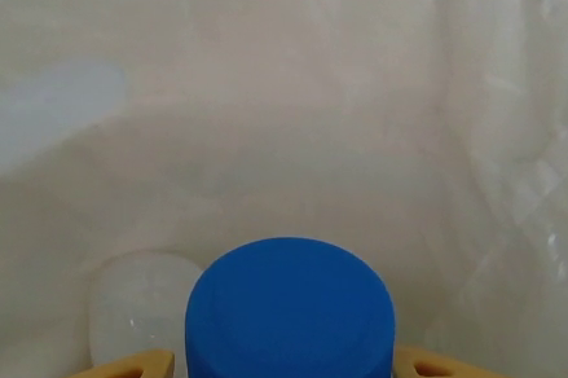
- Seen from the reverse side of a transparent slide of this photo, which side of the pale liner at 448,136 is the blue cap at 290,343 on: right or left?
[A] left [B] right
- [B] right
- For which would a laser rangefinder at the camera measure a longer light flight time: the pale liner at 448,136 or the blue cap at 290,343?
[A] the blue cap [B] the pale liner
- [B] the pale liner
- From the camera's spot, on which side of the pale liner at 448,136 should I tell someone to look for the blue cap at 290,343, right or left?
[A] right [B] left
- [B] left
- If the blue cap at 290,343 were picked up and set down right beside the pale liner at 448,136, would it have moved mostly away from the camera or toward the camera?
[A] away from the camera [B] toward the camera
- [A] away from the camera
